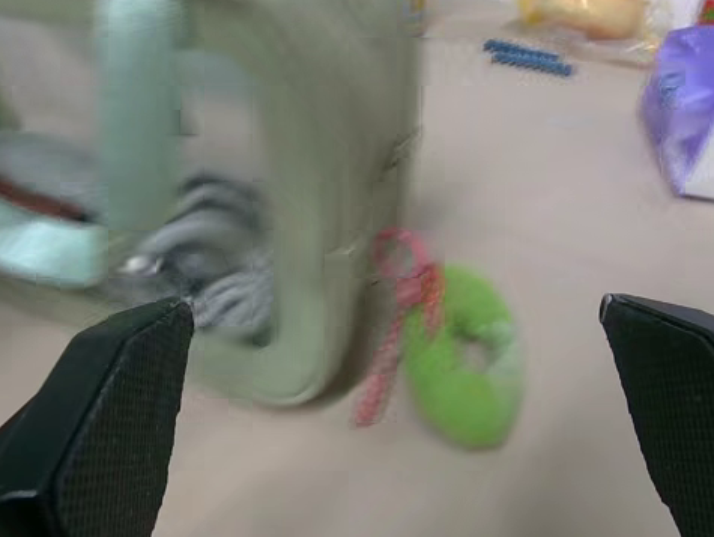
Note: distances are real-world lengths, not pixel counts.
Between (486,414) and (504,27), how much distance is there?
0.45 metres

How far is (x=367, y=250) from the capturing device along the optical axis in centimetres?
20.5

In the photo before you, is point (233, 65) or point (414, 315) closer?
point (233, 65)

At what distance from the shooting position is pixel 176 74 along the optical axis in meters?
0.15

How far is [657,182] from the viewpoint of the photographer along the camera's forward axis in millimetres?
355

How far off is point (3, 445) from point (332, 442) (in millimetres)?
167

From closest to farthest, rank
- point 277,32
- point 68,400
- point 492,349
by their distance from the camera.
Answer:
point 68,400
point 277,32
point 492,349

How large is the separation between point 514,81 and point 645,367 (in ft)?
1.35

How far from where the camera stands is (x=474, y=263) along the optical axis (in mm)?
288

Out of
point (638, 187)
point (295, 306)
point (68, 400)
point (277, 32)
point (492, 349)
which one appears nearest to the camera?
point (68, 400)

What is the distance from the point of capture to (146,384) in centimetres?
8.0

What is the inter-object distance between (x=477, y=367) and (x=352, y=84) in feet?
0.41

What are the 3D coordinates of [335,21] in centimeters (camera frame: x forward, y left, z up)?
(15.9, 0.6, 6.7)

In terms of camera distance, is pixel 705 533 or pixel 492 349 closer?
pixel 705 533

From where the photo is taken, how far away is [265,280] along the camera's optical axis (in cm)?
21.1

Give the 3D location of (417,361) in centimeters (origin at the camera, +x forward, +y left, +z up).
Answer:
(22.5, -2.3, -3.5)

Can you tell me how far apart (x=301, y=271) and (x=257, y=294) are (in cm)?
3.4

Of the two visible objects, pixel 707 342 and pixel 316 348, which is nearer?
pixel 707 342

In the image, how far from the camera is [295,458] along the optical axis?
0.702 ft

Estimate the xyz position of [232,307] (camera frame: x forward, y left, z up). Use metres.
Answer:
(0.215, 0.045, -0.014)

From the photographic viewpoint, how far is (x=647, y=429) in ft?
0.30

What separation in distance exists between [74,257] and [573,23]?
18.15 inches

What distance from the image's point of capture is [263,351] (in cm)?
21.3
